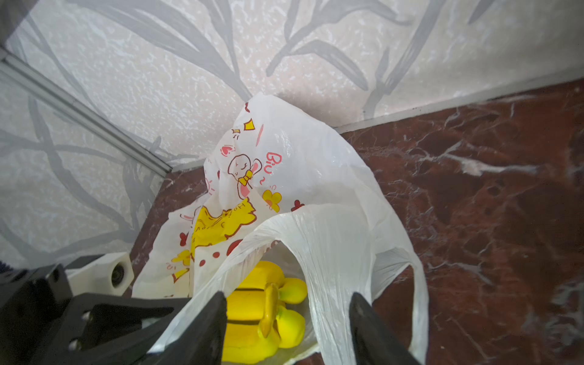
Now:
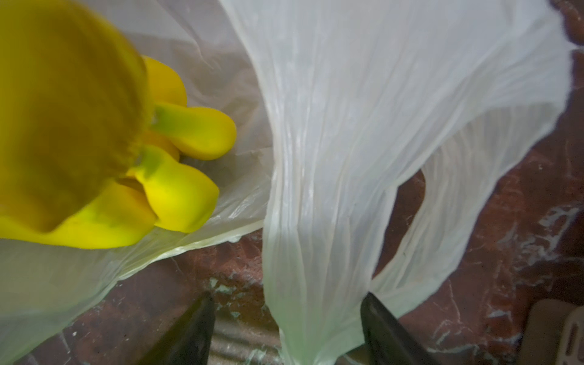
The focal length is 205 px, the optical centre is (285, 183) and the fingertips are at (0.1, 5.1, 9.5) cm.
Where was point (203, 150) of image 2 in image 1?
[295, 301]
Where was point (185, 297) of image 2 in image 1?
out of view
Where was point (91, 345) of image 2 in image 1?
out of view
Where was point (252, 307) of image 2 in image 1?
out of view
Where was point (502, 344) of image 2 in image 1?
out of view
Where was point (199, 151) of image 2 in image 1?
[293, 301]
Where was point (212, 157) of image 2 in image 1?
[299, 302]
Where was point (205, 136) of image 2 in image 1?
[294, 294]
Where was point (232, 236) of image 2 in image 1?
[315, 348]
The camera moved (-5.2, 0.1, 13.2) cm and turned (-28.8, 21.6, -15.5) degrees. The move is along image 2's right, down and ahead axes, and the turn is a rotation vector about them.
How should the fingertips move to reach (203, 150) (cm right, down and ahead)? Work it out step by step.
Same point in image 1: (295, 301)
Lens distortion: small, but non-square pixels can throw off triangulation
Estimated depth ≈ 11.3 cm
Right of the camera = (x - centre x) × depth / focal length = (203 - 285) × 11.3 / 205 = -4.5 cm
Down from the camera = (y - centre y) × depth / focal length = (150 - 183) × 11.3 / 205 = -1.8 cm
From the fingertips = (right, down, depth) - fingertips = (-4.5, -1.8, 11.3) - (0.1, 5.1, 9.5) = (-4.6, -6.9, 1.8) cm
Would the fingertips close on that exact spot? no
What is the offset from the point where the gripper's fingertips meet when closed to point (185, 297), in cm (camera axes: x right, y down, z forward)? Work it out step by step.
Same point in image 1: out of view, so can't triangulate
Estimated depth ≈ 14.3 cm
Right of the camera ≈ -7.0 cm
Down from the camera ≈ 7.4 cm
From the fingertips = (right, down, depth) - fingertips = (-7.0, 7.4, 14.3) - (0.1, 5.1, 9.5) = (-7.1, 2.3, 4.8) cm
Would the fingertips close on that exact spot? no
